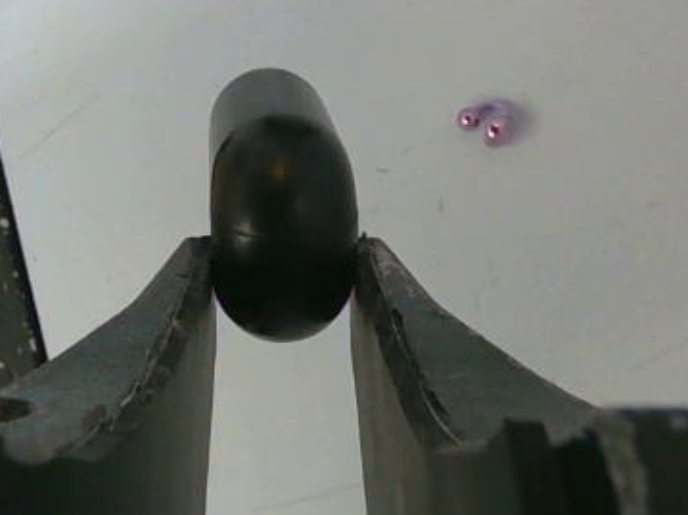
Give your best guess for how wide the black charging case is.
Roughly 23 mm
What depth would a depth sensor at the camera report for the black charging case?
Roughly 128 mm
